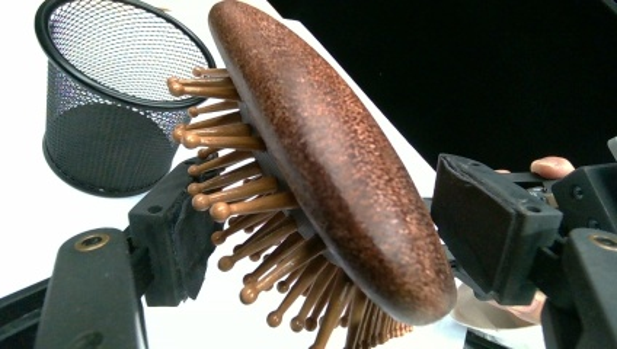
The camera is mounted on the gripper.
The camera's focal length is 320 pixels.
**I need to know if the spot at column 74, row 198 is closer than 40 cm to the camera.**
Yes

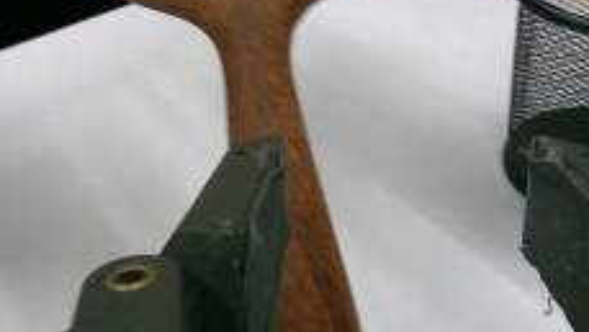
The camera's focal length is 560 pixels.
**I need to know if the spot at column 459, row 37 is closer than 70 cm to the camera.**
Yes

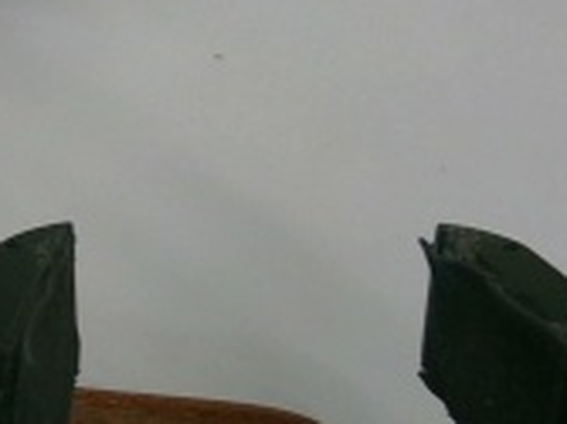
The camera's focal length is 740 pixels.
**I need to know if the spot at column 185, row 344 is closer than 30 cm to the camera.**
Yes

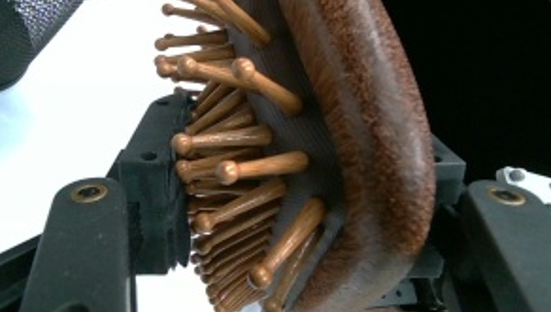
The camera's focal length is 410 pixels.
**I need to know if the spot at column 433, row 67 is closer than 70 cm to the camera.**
No

